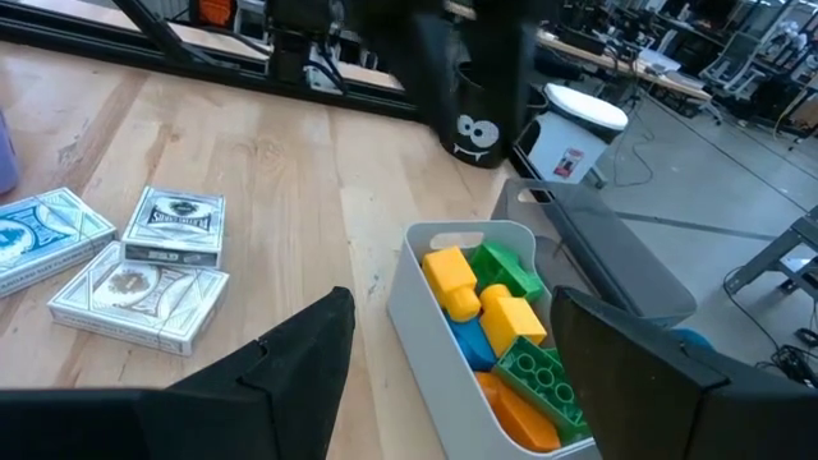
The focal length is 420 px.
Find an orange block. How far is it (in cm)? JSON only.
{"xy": [447, 270], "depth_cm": 33.9}
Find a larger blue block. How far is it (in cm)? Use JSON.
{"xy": [469, 336], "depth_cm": 33.0}
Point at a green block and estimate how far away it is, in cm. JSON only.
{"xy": [529, 369], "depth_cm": 30.1}
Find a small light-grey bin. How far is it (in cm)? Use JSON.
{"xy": [469, 432], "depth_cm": 25.4}
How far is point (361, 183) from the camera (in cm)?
50.6
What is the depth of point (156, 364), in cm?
27.4
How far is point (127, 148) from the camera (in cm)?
42.1
